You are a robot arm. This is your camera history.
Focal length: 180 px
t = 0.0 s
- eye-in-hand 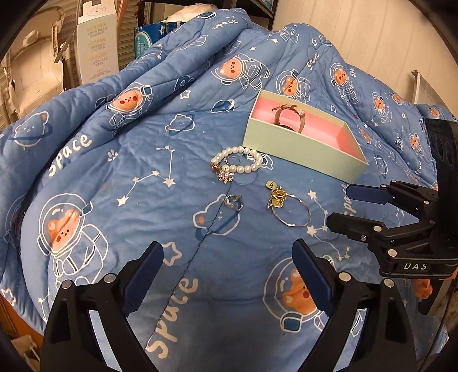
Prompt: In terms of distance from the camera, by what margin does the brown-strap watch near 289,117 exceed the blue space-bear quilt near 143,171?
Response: 15 centimetres.

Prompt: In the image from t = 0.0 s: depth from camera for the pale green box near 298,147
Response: 23 centimetres.

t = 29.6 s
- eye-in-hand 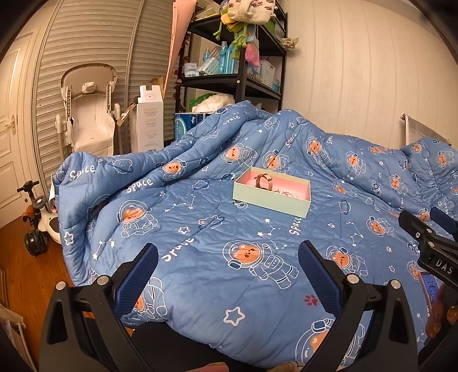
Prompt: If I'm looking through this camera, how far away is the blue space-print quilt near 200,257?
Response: 27 centimetres.

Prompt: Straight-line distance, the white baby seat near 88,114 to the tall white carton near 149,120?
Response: 88 centimetres.

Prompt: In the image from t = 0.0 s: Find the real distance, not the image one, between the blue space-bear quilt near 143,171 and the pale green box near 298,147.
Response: 20 centimetres.

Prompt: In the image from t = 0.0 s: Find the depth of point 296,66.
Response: 30 centimetres.

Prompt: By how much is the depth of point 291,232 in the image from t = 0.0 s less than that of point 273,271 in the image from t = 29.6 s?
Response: 8 centimetres.

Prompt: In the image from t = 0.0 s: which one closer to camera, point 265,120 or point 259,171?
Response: Point 259,171.

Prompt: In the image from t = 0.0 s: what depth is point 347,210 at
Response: 20 centimetres.

